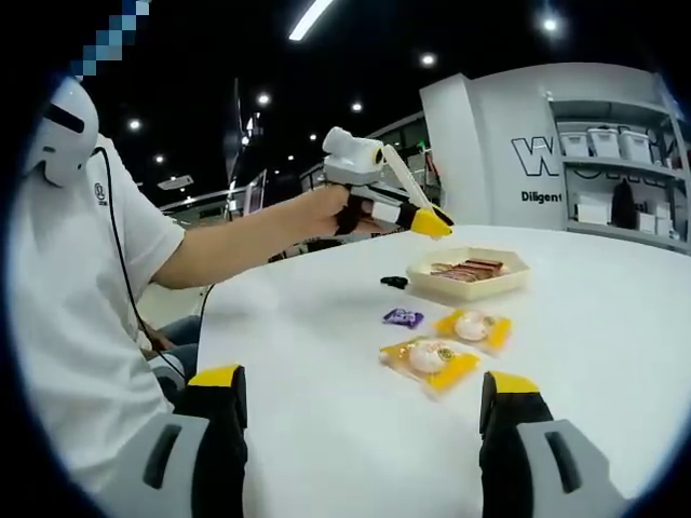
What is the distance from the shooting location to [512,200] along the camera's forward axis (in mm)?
2061

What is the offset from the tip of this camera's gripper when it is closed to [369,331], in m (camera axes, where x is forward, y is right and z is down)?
(0.121, 0.002, 0.018)

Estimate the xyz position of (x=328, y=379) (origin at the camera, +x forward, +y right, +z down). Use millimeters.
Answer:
(179, -26, 97)

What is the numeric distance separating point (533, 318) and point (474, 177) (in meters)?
2.482

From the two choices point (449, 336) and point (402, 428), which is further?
point (449, 336)

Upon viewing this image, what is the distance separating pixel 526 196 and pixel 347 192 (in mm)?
2570

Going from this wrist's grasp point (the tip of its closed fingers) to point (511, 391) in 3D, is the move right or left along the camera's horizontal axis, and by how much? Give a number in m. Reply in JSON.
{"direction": "right", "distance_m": 0.054}

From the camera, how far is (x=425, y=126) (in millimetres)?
3042

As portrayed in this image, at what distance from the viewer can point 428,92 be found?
2.170 meters

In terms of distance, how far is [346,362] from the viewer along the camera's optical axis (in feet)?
0.660

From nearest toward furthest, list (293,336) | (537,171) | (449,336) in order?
(449,336)
(293,336)
(537,171)

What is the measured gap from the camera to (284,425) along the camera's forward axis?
0.419ft

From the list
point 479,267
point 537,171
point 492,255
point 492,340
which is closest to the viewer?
point 492,340

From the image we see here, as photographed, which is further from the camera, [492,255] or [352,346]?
[492,255]

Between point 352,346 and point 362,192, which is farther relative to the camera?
point 362,192

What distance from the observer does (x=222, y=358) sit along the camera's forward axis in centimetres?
21.3

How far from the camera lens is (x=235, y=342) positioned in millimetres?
250

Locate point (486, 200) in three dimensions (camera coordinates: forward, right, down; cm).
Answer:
(214.7, 140.9, -73.4)

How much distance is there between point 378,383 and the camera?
0.546ft

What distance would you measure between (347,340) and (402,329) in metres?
0.062

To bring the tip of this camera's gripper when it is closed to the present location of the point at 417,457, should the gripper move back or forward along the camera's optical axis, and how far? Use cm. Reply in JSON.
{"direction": "back", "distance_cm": 3.3}

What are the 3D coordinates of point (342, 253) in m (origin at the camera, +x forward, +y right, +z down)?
(0.755, -0.051, -0.046)

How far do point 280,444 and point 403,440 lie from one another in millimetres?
81

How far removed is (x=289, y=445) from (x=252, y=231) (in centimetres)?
27.1

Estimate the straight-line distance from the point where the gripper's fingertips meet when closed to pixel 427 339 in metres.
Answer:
0.079

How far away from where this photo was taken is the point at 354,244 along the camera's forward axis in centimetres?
90.8

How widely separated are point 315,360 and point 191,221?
5.905 meters
